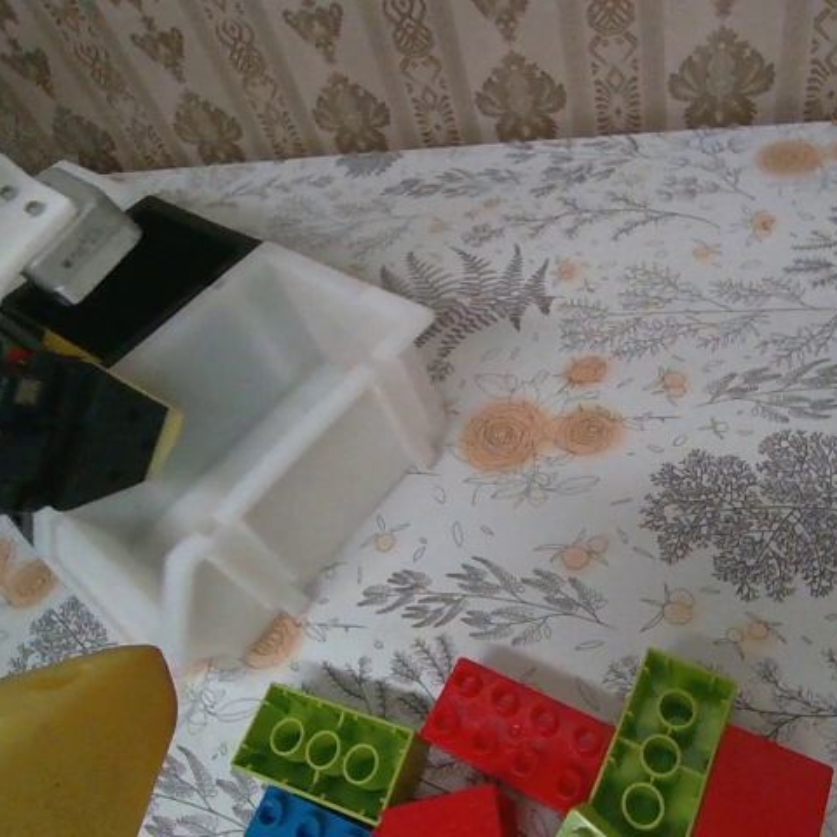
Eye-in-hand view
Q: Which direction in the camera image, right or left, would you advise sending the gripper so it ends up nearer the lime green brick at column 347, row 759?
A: left
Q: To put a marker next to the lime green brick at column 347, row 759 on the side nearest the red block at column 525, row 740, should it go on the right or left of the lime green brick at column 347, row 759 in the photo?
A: right
